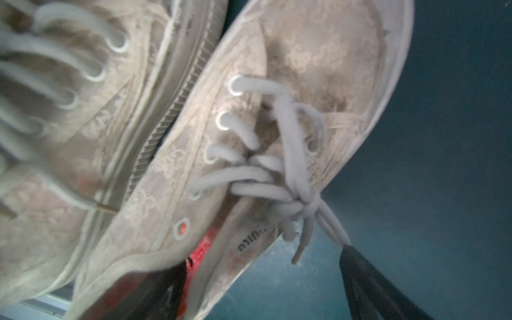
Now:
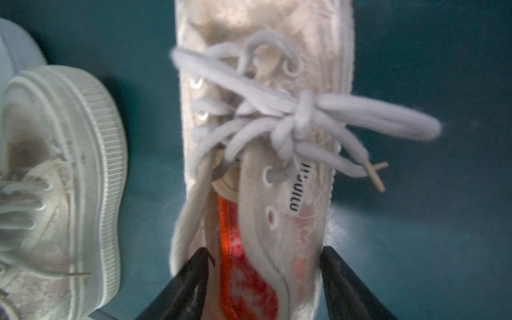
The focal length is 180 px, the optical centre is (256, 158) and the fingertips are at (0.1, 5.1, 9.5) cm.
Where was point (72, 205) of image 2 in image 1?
[146, 94]
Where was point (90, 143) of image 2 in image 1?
[202, 7]
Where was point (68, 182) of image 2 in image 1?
[155, 52]
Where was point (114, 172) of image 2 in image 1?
[198, 72]
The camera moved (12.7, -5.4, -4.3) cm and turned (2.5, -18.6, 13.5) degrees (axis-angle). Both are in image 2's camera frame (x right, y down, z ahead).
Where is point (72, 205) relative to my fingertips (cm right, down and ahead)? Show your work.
In image 1: (146, 94)
Lens distortion: small
Without the rotation = (146, 94) rotated by (-2.5, 18.6, -13.5) degrees = (206, 128)
Parallax in x = 206 - 72 = 134 px
Pixels from centre = 206 - 256 = -50 px
Depth = (focal length * move right - pixels from centre * move ahead) / parallax = (180 * 12.7 - (-50) * (-4.3)) / 134 = (2286 - 215) / 134 = 2071 / 134 = 15.5 cm
Right of the camera ~ -15.9 cm
Down from the camera ~ 3.8 cm
From the fingertips = (right, down, depth) - fingertips = (-15.9, 3.8, 15.5) - (0.1, 5.1, 9.5) = (-16.0, -1.3, 6.0) cm
Between the fingers? no
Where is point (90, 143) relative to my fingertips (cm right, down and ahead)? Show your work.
In image 1: (202, 7)
Lens distortion: small
Without the rotation = (202, 7) rotated by (-2.5, 18.6, -13.5) degrees = (233, 38)
Parallax in x = 233 - 90 = 143 px
Pixels from centre = 233 - 256 = -23 px
Depth = (focal length * move right - pixels from centre * move ahead) / parallax = (180 * 12.7 - (-23) * (-4.3)) / 143 = (2286 - 98.9) / 143 = 2187.1 / 143 = 15.3 cm
Right of the camera = (x - centre x) * depth / focal length = (90 - 256) * 15.3 / 180 = -14.1 cm
Down from the camera = (y - centre y) * depth / focal length = (143 - 158) * 15.3 / 180 = -1.3 cm
From the fingertips = (right, down, depth) - fingertips = (-14.1, -1.3, 15.3) - (0.1, 5.1, 9.5) = (-14.2, -6.4, 5.8) cm
Between the fingers? no
